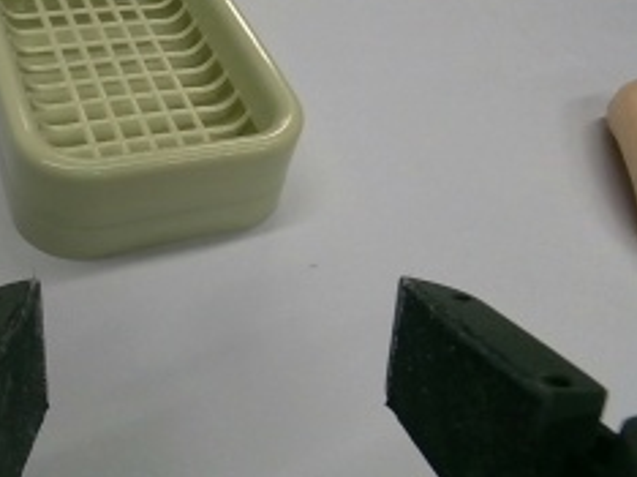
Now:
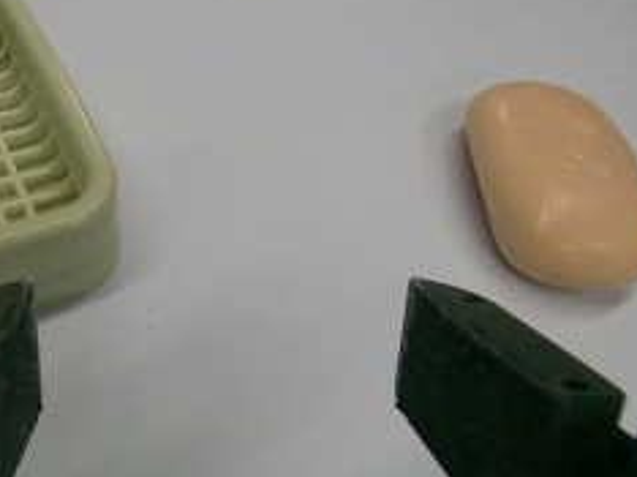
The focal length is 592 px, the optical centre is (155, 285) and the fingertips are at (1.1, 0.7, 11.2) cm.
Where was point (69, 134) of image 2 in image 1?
[249, 72]
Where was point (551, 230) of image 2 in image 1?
out of view
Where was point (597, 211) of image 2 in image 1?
out of view
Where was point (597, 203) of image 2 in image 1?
out of view
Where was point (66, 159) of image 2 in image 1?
[244, 97]
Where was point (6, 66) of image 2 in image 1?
[176, 12]
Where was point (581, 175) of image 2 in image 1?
out of view
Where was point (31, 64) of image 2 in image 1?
[205, 7]
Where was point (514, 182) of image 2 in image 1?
out of view
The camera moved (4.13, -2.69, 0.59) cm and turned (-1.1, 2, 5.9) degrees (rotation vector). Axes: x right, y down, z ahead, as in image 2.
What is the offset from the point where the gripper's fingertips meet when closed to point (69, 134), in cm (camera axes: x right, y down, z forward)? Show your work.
In image 1: (249, 72)
Lens distortion: small
Corrected for the turn = (249, 72) rotated by (1.1, -2, -5.9) degrees = (206, 53)
Shift in x = 206 - 69 = 137 px
Pixels from centre = 206 - 155 = 51 px
Depth = (focal length * move right - pixels from centre * move ahead) / shift = (592 * 4.13 - 51 * 0.59) / 137 = (2444.96 - 30.09) / 137 = 2414.87 / 137 = 17.6 cm
Right of the camera = (x - centre x) * depth / focal length = (69 - 155) * 17.6 / 592 = -2.6 cm
Down from the camera = (y - centre y) * depth / focal length = (134 - 285) * 17.6 / 592 = -4.5 cm
From the fingertips = (right, down, depth) - fingertips = (-2.6, -4.5, 17.6) - (1.1, 0.7, 11.2) = (-3.7, -5.2, 6.4) cm
Would closing now pinch that exact spot? no
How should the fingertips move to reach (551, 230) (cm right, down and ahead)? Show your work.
In image 1: out of view, so can't triangulate
Estimated depth ≈ 18.4 cm
Right of the camera ≈ 12.5 cm
Down from the camera ≈ -1.7 cm
From the fingertips = (right, down, depth) - fingertips = (12.5, -1.7, 18.4) - (1.1, 0.7, 11.2) = (11.4, -2.4, 7.2) cm
Would closing now pinch that exact spot? no
